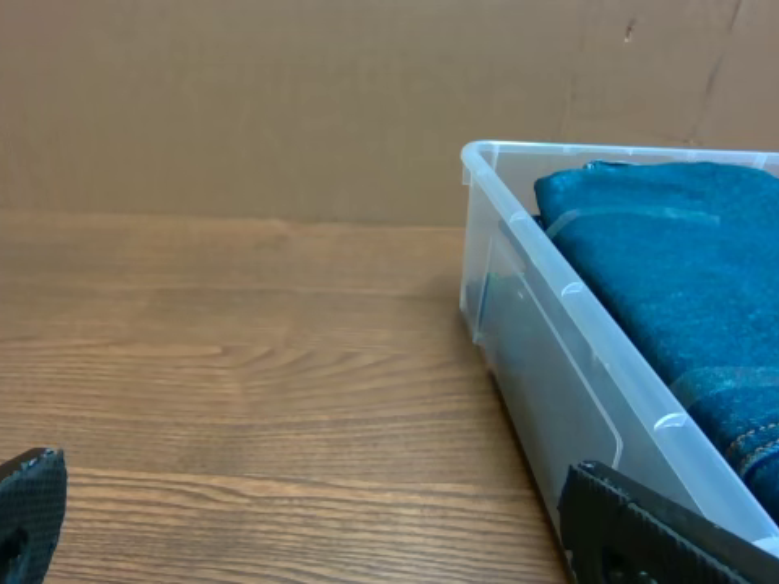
1. What's the horizontal offset of the garment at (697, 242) from the tool tip in this view? (Unit: cm) Digits only. Positive means right.
20.8
